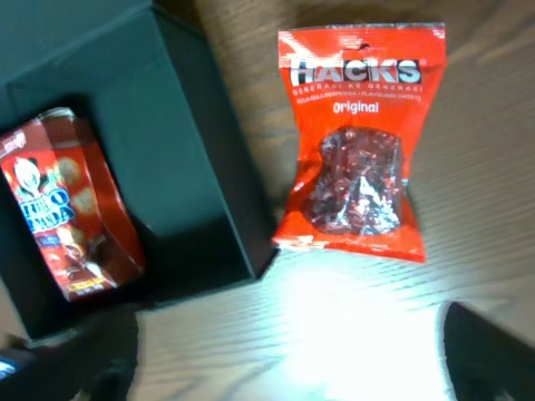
**Question:** How far is the packet at pixel <361, 70> from my fingertips?
**Answer:** 197 millimeters

